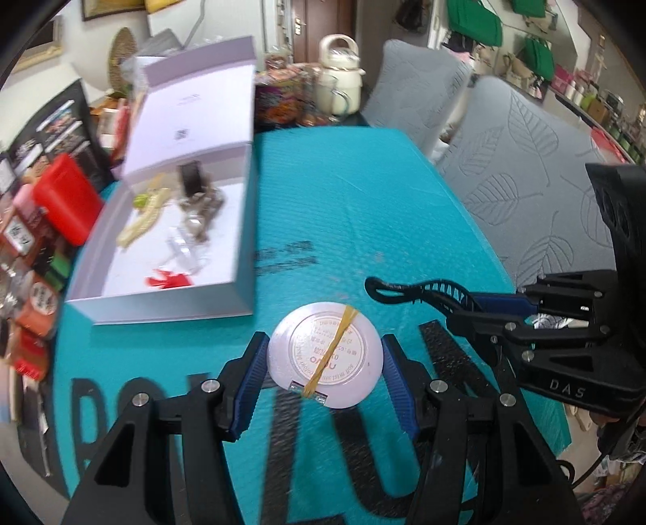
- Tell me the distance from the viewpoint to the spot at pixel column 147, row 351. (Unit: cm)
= 20.0
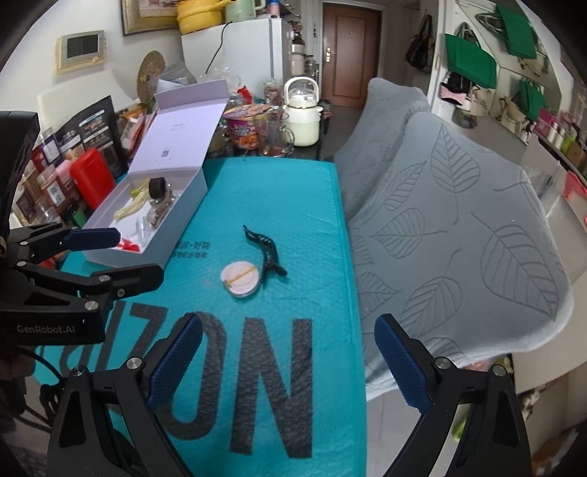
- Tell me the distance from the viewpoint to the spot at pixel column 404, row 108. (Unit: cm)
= 52.1
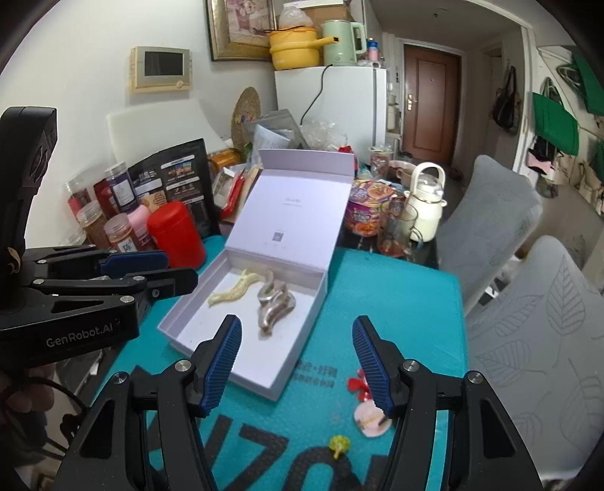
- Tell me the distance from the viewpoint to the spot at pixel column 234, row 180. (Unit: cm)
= 54.6
